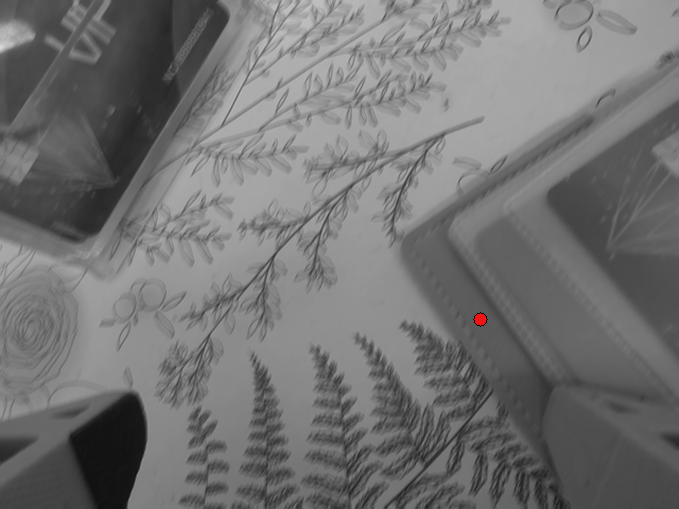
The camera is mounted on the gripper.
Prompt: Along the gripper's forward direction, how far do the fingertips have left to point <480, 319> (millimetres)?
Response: about 18 millimetres

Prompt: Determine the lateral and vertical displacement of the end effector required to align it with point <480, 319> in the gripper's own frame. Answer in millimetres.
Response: right 34 millimetres, up 12 millimetres

